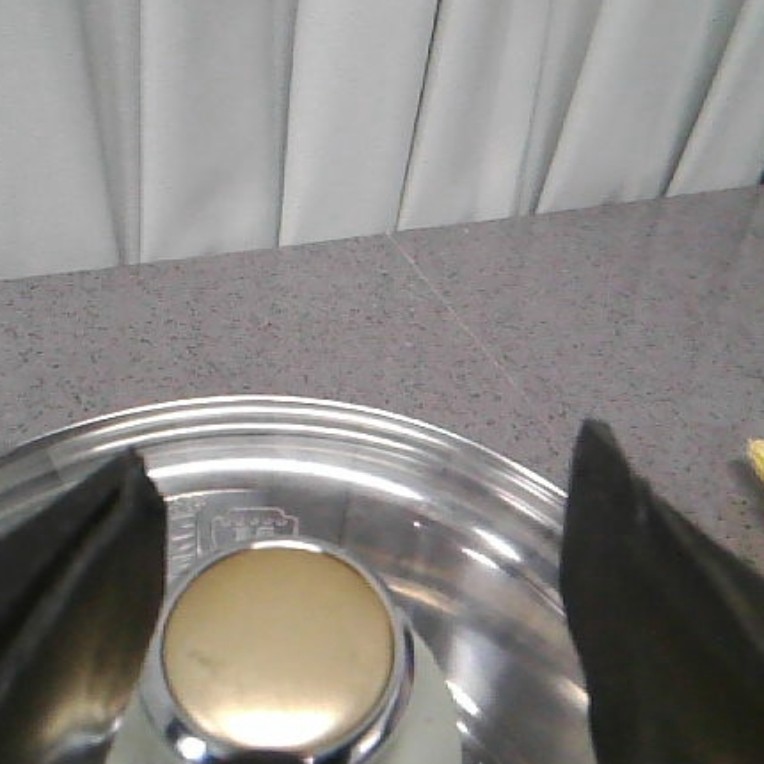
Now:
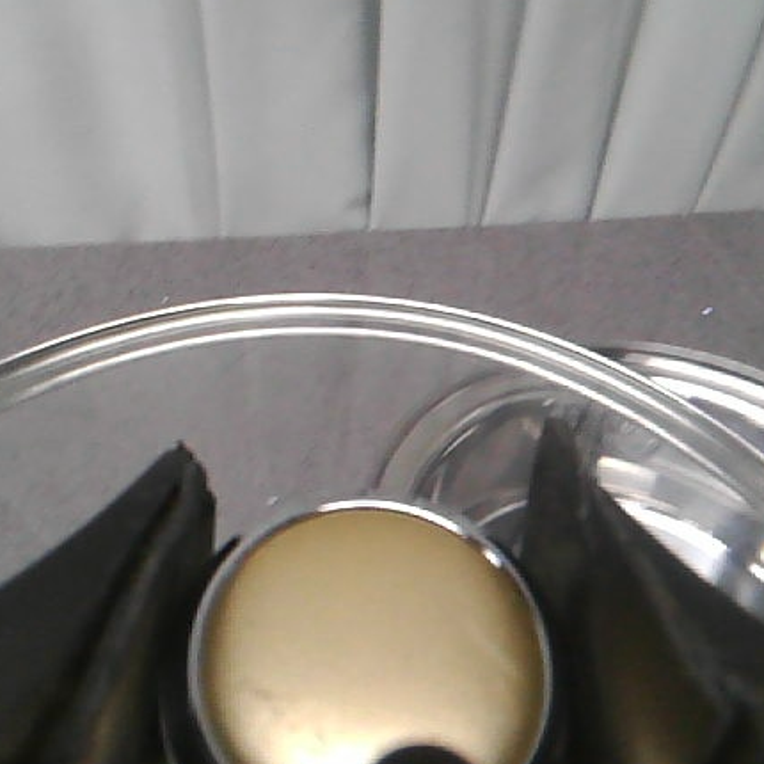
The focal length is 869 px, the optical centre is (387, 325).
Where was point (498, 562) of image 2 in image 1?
moved
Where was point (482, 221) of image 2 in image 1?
[137, 256]
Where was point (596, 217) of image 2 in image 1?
[284, 242]
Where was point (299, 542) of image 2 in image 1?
moved
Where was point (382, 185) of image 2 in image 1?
out of view
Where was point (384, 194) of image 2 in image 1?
out of view
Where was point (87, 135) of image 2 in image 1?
out of view
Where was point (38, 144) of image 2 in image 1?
out of view
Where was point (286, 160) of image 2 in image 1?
out of view
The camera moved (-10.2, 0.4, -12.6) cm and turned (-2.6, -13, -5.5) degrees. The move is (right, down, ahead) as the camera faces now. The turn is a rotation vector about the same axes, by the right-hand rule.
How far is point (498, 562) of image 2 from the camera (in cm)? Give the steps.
Same point in image 1: it moved, so can't triangulate
Depth ≈ 10.3 cm
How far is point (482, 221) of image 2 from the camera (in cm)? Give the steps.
Same point in image 1: (137, 256)
Lens distortion: small
Without the rotation = (137, 256) rotated by (2.6, 13, 5.5) degrees = (349, 206)
Parallax in x = 349 - 482 = -133 px
Pixels from centre = 349 - 387 = -38 px
Depth = (focal length · move right - pixels from centre · move ahead) / parallax = (869 · (-10.2) - (-38) · (-12.6)) / (-133) = (-8863.8 - 478.8) / (-133) = -9342.6 / (-133) = 70.2 cm
